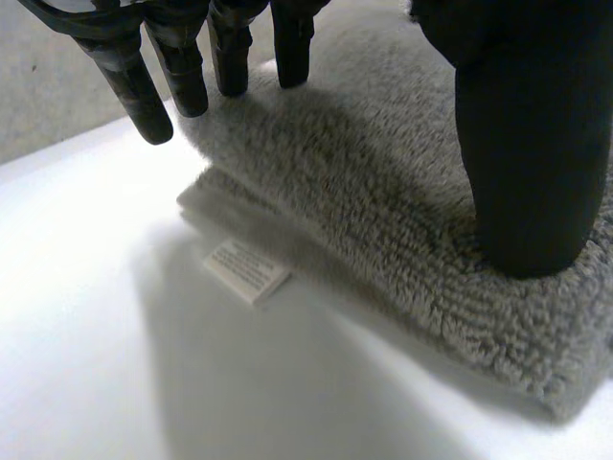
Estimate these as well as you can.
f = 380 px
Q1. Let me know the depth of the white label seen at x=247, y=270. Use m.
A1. around 0.36 m

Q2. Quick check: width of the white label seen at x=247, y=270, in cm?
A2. around 4 cm

